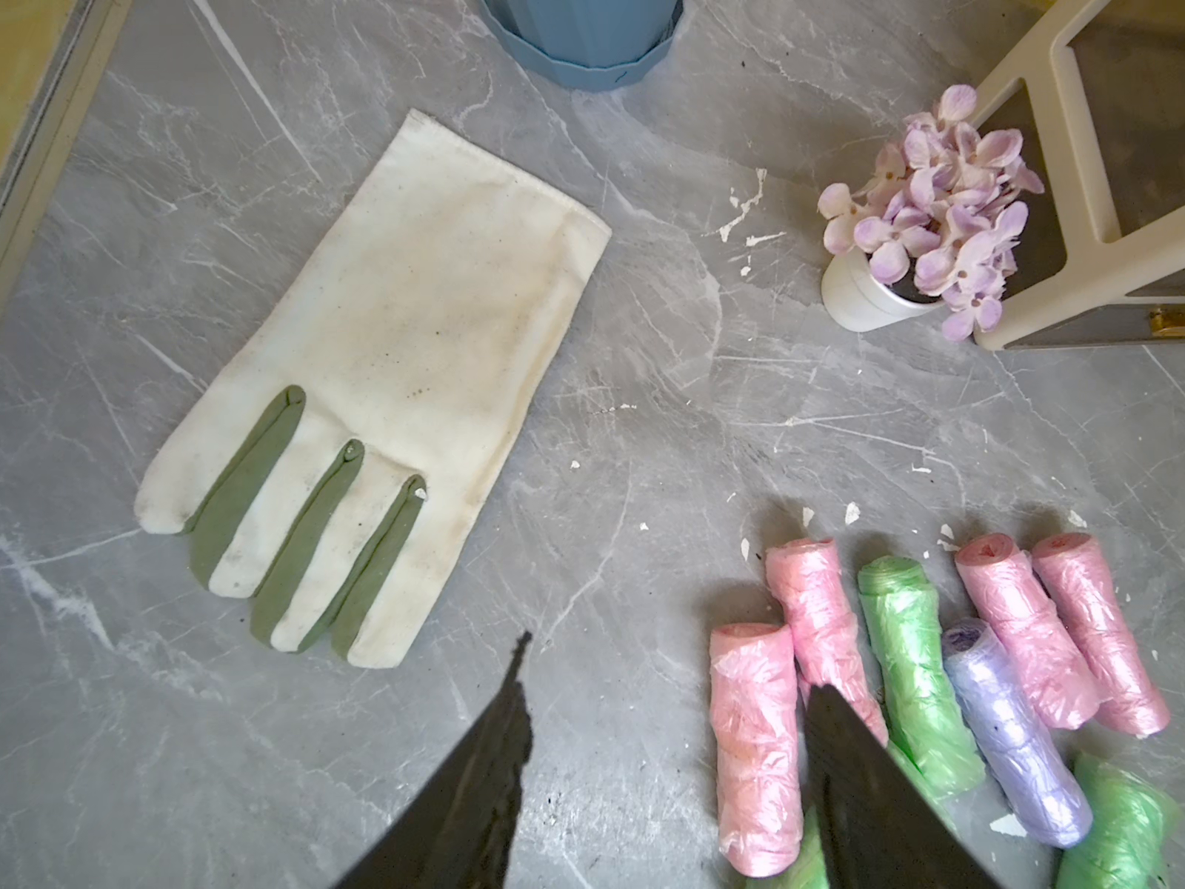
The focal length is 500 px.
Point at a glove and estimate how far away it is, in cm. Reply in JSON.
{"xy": [324, 476], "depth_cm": 23.9}
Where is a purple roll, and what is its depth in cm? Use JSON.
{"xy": [1015, 738], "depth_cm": 26.6}
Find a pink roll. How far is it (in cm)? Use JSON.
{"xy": [1069, 560], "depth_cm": 29.0}
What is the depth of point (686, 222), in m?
0.315
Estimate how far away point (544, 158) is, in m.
0.303
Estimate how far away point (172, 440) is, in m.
0.231
